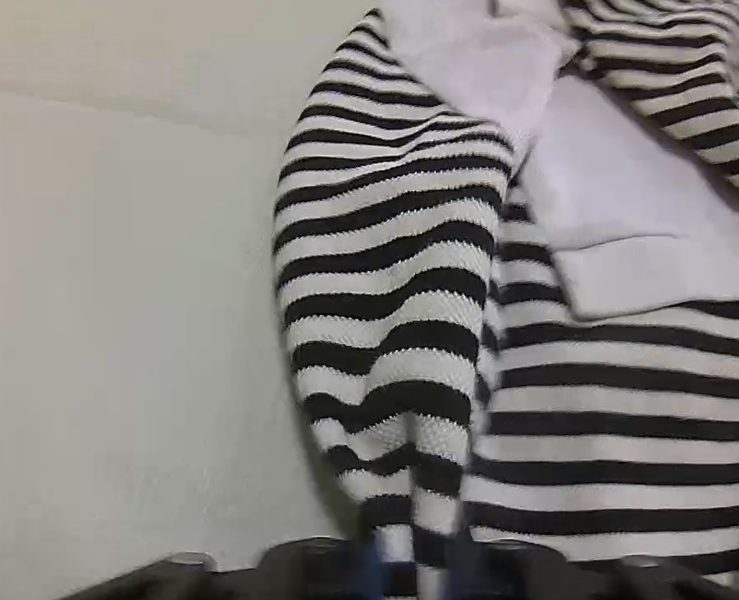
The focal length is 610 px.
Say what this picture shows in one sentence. The picture shows a striped black and white piece of clothing with plain white sections, spread on a light surface above the blurry dark parts of what is likely a gripper.
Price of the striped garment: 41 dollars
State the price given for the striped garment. 41 dollars
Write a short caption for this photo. A black-and-white striped knit garment lying on a pale surface.
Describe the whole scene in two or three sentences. A knit garment with black and white stripes and plain white parts lies on a pale, off-white surface. A striped section that looks like a sleeve hangs down the middle, with more striped fabric to the right. Dark, blurry parts, likely of a gripper, show along the bottom edge.
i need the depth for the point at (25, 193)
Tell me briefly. Its depth is about 21 centimeters.
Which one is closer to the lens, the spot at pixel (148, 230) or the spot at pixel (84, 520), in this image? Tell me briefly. The spot at pixel (84, 520) is nearer.
